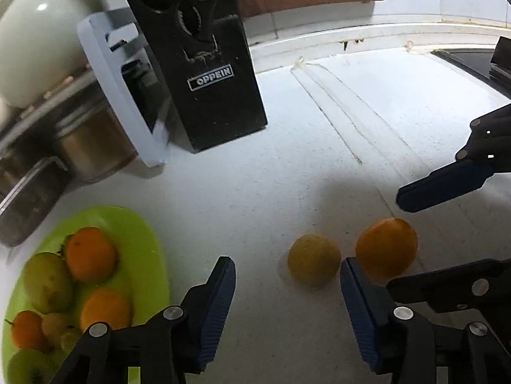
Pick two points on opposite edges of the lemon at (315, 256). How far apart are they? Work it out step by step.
Physical span ≈ 2.9 cm
Edge pixels: (301, 285), (325, 236)
Span in pixels = √((325 - 301)² + (285 - 236)²) = 55 px
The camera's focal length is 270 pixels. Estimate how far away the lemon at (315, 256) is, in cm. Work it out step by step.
Depth = focal length × physical span / span in pixels = 270 × 2.9 / 55 = 14.2 cm
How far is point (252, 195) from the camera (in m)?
0.204
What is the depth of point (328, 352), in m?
0.116
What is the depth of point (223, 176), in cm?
22.6
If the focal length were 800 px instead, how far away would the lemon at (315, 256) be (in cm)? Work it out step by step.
Depth = focal length × physical span / span in pixels = 800 × 2.9 / 55 = 42.2 cm
